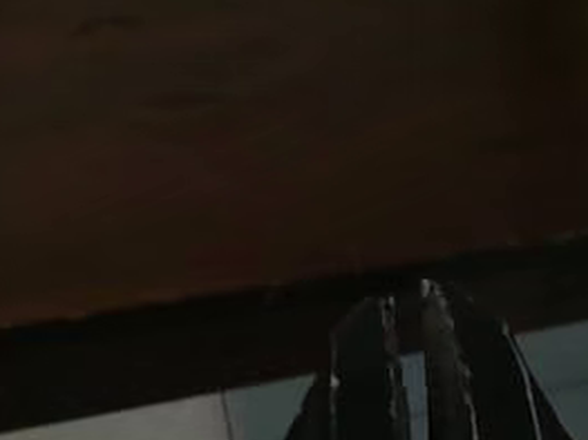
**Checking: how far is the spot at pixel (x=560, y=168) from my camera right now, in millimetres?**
352 mm.

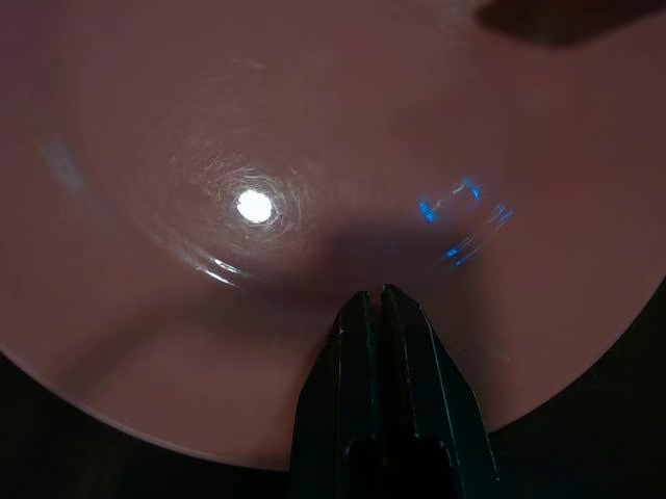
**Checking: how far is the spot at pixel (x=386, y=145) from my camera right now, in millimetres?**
118 mm.

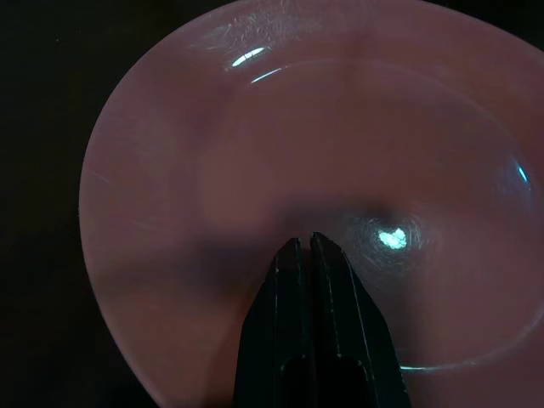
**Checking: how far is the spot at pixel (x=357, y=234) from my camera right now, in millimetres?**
113 mm.

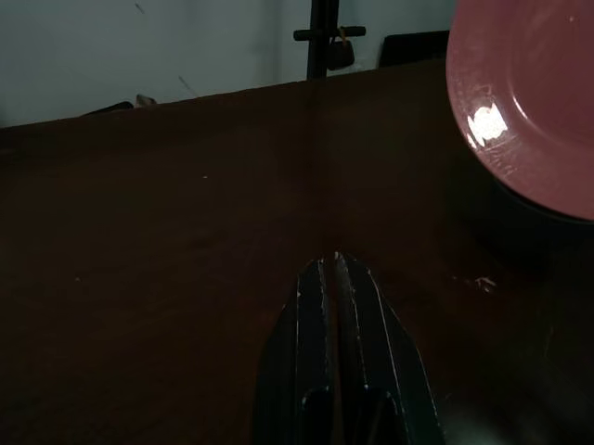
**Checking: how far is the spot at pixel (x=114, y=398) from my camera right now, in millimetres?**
196 mm.

